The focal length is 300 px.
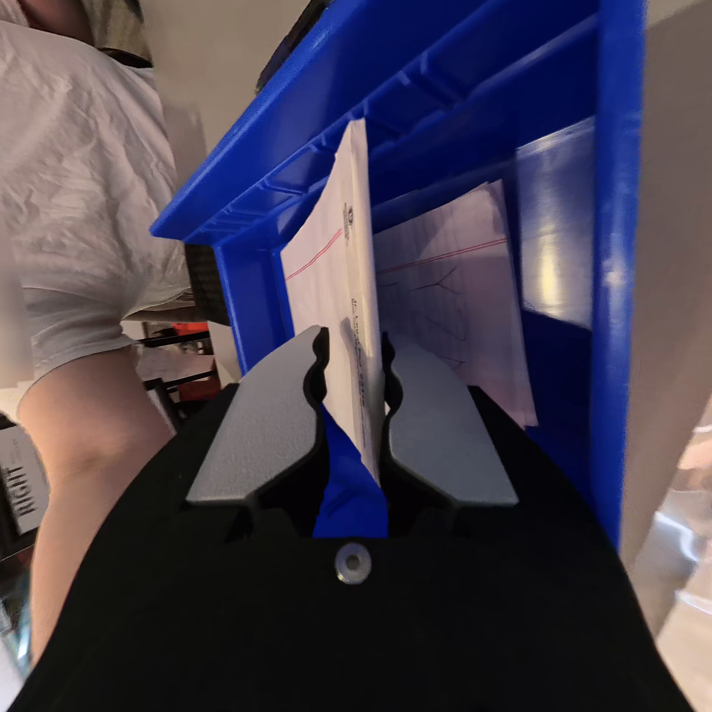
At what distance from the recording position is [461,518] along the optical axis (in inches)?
2.42

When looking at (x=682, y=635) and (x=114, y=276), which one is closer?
(x=682, y=635)

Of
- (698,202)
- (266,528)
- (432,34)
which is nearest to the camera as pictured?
(266,528)

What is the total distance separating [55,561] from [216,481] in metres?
0.286

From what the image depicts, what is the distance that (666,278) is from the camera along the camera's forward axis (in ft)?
0.380

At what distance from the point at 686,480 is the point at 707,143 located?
0.128 m

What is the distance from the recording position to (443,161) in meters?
0.144

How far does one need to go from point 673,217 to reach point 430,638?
0.156 meters

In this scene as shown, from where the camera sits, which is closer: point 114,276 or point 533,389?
point 533,389

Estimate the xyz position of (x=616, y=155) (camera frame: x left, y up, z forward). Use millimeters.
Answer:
(-45, 35, 52)

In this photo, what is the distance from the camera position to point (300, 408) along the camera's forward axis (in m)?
0.083

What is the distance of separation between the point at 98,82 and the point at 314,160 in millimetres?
511

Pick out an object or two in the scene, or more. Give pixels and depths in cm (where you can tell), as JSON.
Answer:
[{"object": "notepad", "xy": [346, 308]}, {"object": "blue bin", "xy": [616, 270], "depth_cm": 5.4}]

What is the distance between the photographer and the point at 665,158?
0.356ft

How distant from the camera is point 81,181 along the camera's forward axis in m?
0.389

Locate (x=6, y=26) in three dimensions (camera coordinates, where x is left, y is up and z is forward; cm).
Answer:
(41.5, 39.0, 35.4)

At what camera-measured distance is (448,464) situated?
6.9cm

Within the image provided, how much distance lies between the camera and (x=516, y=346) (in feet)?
0.510
